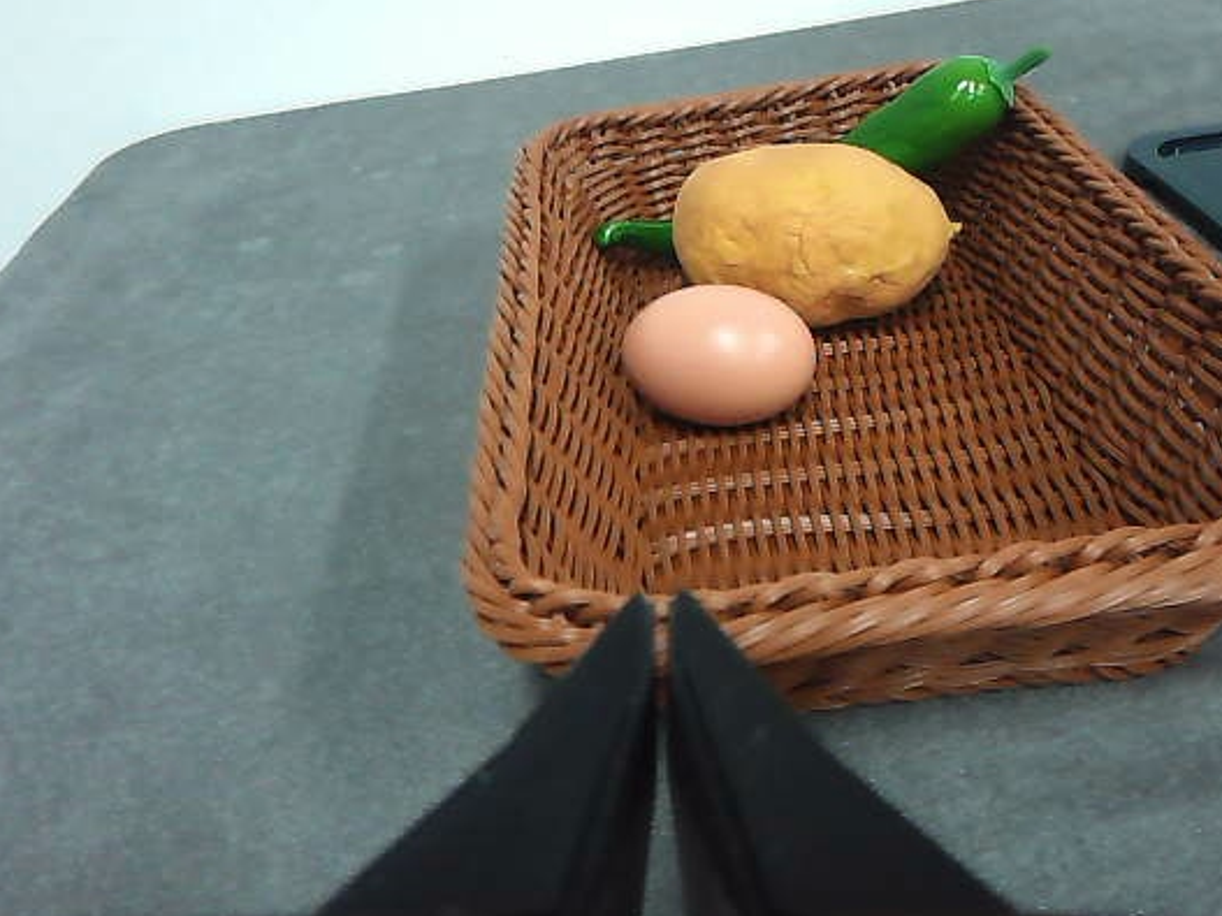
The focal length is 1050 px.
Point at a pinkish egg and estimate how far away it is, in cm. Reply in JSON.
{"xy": [719, 351], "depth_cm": 30.7}
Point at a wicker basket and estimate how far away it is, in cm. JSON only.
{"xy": [599, 511], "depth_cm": 28.0}
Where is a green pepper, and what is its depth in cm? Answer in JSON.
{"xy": [935, 105], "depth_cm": 38.1}
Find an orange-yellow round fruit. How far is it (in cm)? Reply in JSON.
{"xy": [810, 230], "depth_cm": 33.4}
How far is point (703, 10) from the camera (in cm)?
70.0
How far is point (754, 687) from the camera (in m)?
0.098
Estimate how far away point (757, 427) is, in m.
0.328
